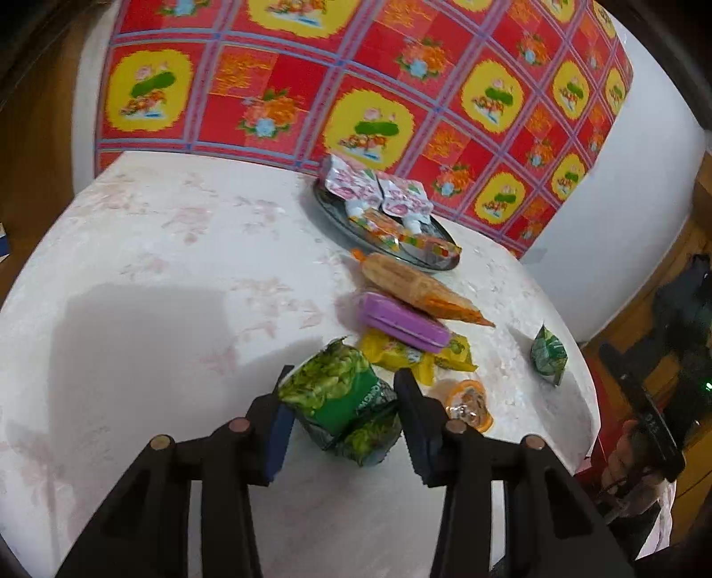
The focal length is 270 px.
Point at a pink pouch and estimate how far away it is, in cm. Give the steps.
Position in the image: (384, 314)
Edge pixels: (360, 302), (447, 344)
Apparent size = sqrt((447 - 360)**2 + (344 - 302)**2) = 97 px
Actual size ~ 5.7 cm
Distance from the camera = focal length * actual size / apparent size = 270 * 5.7 / 97 = 15.9 cm
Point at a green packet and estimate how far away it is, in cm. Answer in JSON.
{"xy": [550, 358], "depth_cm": 21.2}
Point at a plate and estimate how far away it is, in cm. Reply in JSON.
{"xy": [332, 205], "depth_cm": 23.8}
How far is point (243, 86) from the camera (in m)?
0.220
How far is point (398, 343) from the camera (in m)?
0.153
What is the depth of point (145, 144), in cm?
22.8
